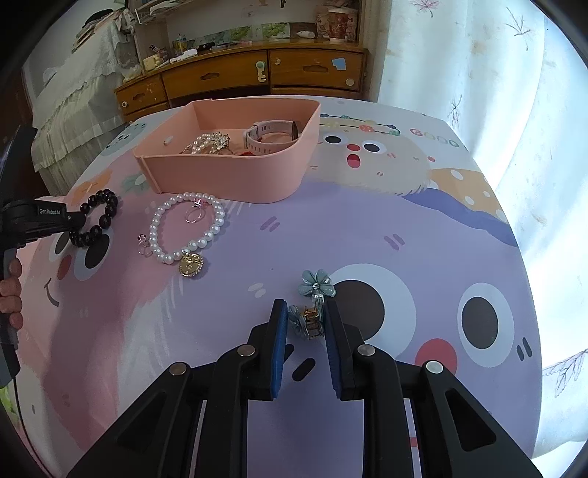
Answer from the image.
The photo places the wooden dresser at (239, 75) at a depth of 0.629 m.
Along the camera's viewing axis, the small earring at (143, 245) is 0.158 m out.
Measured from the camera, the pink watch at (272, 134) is 0.238 m away.
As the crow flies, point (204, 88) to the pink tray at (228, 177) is 0.868 m.
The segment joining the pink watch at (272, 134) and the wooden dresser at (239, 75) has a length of 0.689 m.
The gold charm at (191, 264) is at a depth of 0.144 m.
